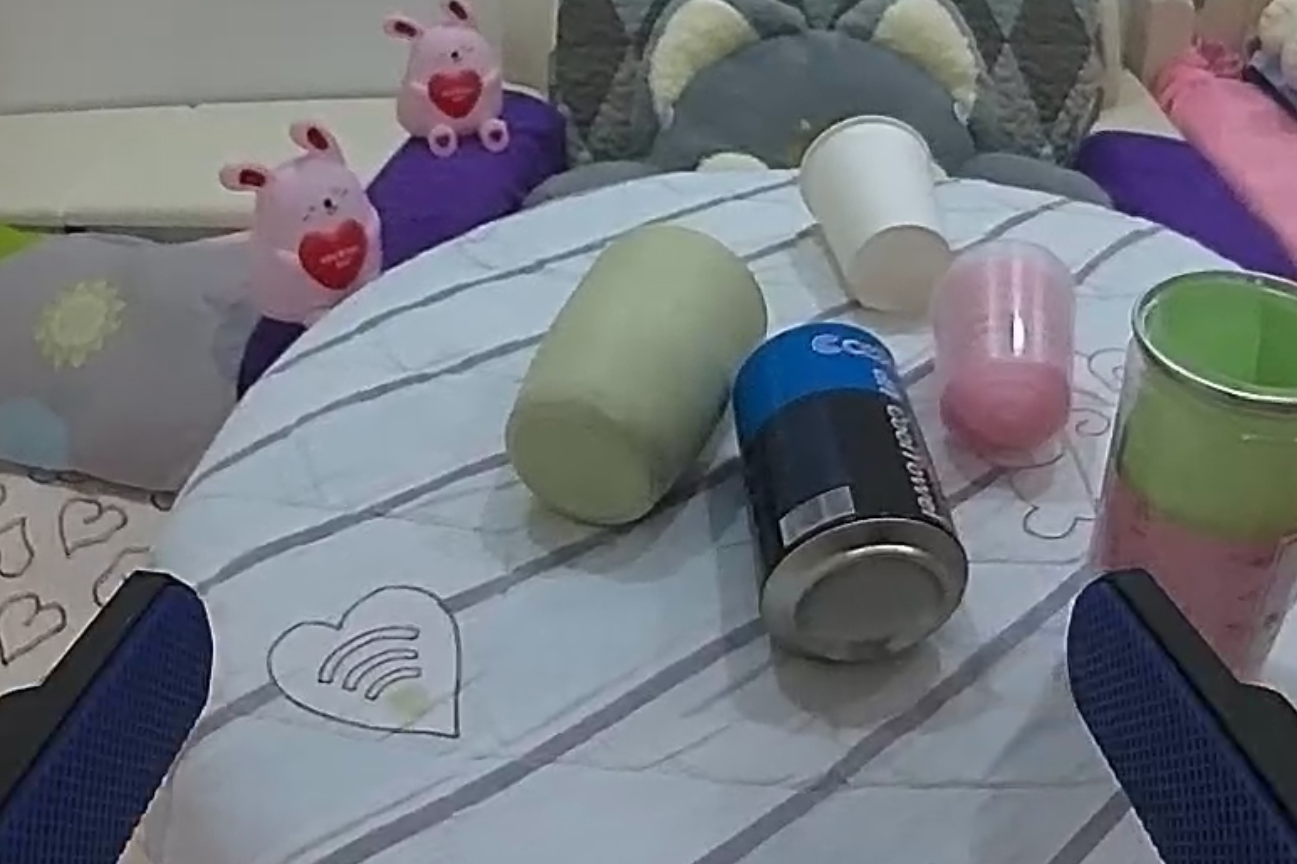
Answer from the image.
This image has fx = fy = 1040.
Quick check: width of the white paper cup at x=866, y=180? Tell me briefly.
The white paper cup at x=866, y=180 is roughly 2.3 inches across.
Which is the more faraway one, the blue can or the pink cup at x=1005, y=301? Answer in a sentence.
Given the blue can and the pink cup at x=1005, y=301, the farther one from the lens is the pink cup.
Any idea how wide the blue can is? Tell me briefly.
The width of the blue can is 2.3 inches.
